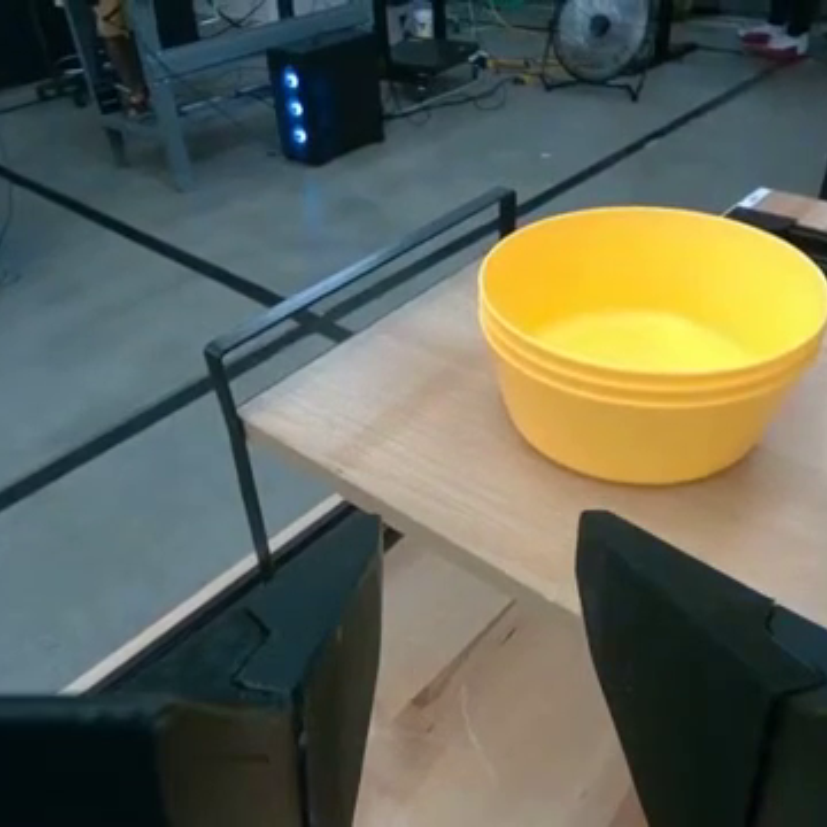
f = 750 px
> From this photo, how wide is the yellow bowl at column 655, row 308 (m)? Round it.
0.10 m
